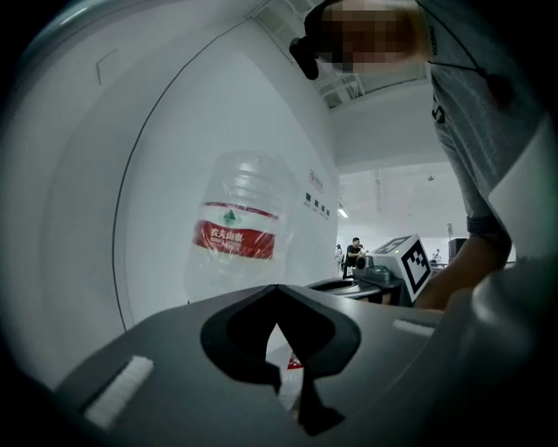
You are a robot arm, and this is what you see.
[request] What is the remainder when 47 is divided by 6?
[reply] Five
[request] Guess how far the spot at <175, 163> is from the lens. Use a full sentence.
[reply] The range from the camera to the spot at <175, 163> is 333 mm.
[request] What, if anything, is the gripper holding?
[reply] The gripper does not appear to be holding anything.
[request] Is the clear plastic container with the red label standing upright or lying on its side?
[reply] The container is standing upright.
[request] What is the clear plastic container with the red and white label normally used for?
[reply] Holding drinking water
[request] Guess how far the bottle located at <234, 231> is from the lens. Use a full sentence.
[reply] The camera sees the bottle located at <234, 231> at a depth of 261 mm.
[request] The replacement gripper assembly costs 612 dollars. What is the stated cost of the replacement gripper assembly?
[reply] The replacement gripper assembly costs 612 dollars.
